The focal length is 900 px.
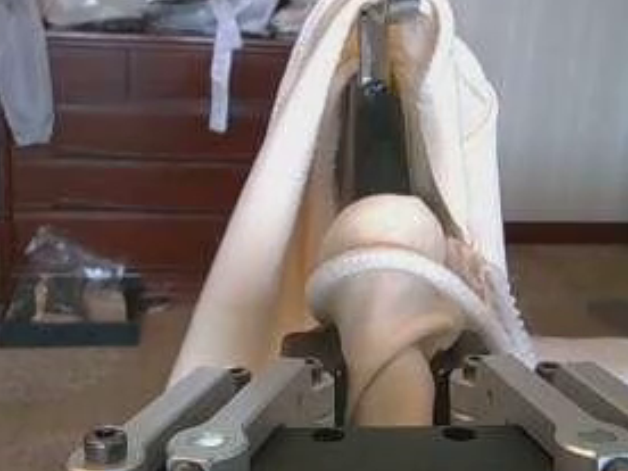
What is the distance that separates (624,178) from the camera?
12.210 feet

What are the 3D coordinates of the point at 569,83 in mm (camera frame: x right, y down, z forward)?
(1023, -610, 3522)

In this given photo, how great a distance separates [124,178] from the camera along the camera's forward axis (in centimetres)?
288.8

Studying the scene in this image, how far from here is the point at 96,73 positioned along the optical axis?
9.001 feet

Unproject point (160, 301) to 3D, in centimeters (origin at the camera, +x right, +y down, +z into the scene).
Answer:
(-50.4, 21.2, 299.7)

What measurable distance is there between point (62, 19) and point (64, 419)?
1.185 meters

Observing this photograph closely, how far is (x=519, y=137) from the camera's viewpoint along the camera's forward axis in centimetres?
356.6

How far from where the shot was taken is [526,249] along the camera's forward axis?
12.151ft

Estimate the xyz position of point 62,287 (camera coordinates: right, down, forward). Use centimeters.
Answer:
(-78.7, 15.9, 285.2)

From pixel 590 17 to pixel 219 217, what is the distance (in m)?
1.675

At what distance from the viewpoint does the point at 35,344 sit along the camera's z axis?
2.725 meters

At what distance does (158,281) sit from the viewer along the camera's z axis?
3013mm

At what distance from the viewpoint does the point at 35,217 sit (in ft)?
9.476

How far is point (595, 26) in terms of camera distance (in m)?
3.450
